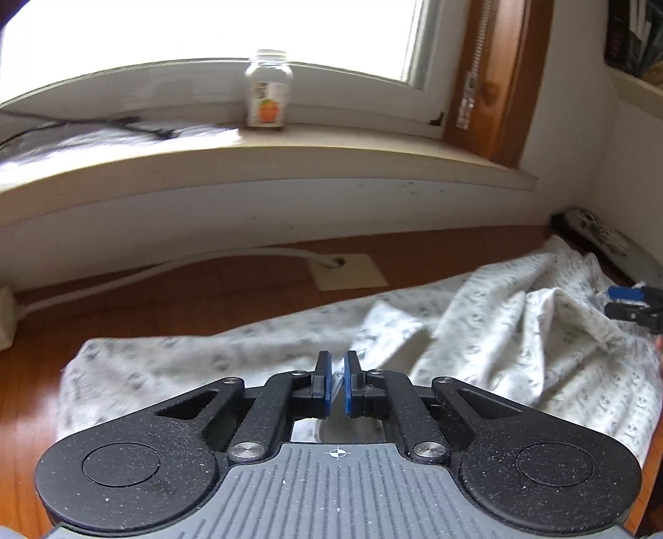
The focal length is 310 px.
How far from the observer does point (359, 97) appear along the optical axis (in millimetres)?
353

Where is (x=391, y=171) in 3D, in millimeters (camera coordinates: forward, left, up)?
(280, -51, 107)

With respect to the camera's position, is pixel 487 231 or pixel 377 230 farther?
pixel 487 231

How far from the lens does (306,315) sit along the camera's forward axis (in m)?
0.216

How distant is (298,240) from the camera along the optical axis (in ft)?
1.070

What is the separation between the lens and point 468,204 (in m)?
0.426

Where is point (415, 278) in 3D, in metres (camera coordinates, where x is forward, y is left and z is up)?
(0.311, -0.078, 0.006)

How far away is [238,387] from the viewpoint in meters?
0.093

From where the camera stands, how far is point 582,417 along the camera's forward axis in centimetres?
18.0

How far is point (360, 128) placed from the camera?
1.227 feet

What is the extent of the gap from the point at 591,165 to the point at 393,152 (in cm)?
73.6

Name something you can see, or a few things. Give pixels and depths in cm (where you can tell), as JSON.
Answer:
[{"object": "window sill", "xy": [290, 158]}, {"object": "wooden counter", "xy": [207, 290], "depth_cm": 24.3}]

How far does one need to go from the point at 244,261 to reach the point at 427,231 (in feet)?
0.827

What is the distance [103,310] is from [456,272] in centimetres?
35.3

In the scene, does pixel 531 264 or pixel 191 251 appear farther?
pixel 531 264

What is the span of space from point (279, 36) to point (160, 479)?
418 millimetres

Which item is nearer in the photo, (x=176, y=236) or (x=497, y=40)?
(x=176, y=236)

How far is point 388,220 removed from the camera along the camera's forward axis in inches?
14.61
